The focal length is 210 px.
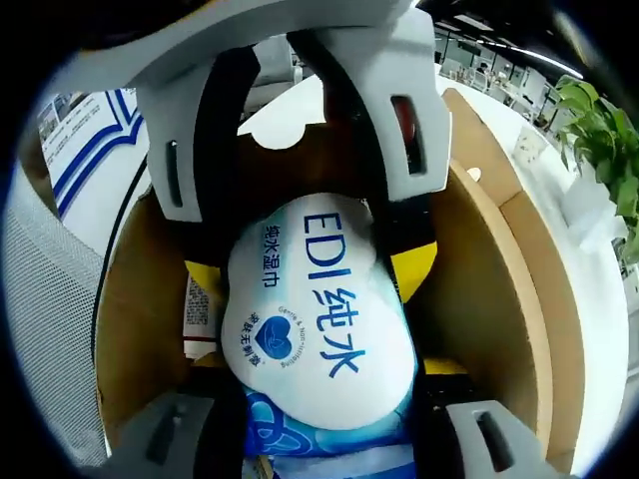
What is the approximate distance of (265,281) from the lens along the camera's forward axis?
80mm

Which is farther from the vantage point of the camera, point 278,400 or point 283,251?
point 283,251

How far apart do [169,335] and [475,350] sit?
151mm

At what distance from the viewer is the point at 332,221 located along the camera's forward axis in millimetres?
95

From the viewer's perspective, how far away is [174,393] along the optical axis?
0.05 metres

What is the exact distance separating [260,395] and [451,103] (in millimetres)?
171

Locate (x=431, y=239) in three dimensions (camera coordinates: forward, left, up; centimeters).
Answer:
(7.4, -3.9, 0.6)

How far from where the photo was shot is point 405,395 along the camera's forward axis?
2.52 inches

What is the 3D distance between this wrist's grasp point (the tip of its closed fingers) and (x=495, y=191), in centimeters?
18.7

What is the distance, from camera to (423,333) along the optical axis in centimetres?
10.9

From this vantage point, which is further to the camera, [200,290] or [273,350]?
[200,290]

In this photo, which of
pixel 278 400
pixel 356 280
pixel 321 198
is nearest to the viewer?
pixel 278 400

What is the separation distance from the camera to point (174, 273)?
10.1 cm

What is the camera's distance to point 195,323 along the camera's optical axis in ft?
0.32

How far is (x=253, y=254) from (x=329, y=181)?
0.208ft

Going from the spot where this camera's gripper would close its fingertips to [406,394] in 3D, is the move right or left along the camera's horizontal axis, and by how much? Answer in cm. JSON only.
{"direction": "right", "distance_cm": 1.8}

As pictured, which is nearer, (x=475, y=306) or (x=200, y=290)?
(x=475, y=306)

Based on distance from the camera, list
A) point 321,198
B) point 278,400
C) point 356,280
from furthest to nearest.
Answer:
point 321,198 → point 356,280 → point 278,400

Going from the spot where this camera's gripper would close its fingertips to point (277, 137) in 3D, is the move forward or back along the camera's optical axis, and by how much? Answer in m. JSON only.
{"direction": "forward", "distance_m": 0.117}

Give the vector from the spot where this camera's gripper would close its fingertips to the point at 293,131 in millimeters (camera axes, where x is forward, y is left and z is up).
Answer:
(125, 63, 229)

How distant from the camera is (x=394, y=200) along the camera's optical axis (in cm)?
6.5

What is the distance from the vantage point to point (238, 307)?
0.258ft

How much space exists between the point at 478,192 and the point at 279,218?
0.382 ft

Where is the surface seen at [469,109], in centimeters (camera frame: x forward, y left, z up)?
(8.4, -8.6, 9.1)

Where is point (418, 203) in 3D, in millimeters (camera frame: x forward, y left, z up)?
(66, -30, 18)

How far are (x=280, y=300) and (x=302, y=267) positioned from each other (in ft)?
0.05

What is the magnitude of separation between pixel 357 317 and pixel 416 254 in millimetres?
33
